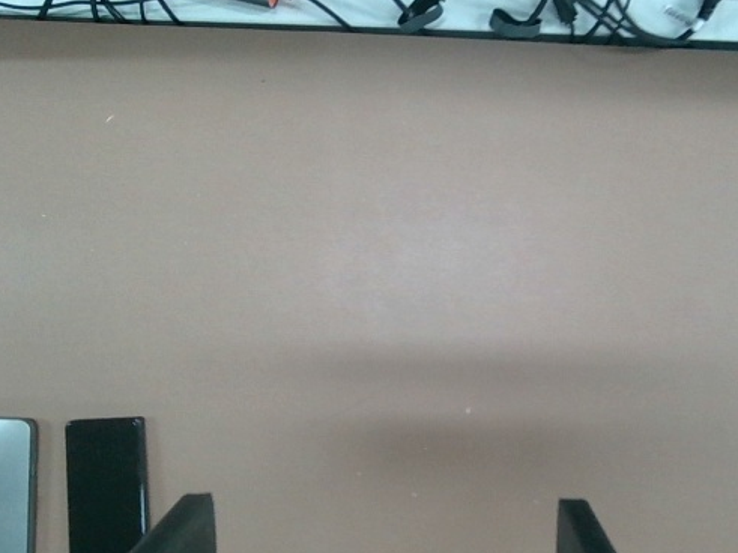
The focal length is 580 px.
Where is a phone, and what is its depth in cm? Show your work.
Position in the image: (107, 493)
Endpoints: (68, 493), (147, 490)
Span in the image = √((147 − 68)² + (493 − 490)²) = 79 px
Actual span ≈ 7.4 cm
Distance = focal length × actual span / span in the image = 580 × 7.4 / 79 = 54.3 cm
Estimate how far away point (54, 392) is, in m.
0.545
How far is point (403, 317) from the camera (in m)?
0.539
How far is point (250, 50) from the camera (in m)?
0.543
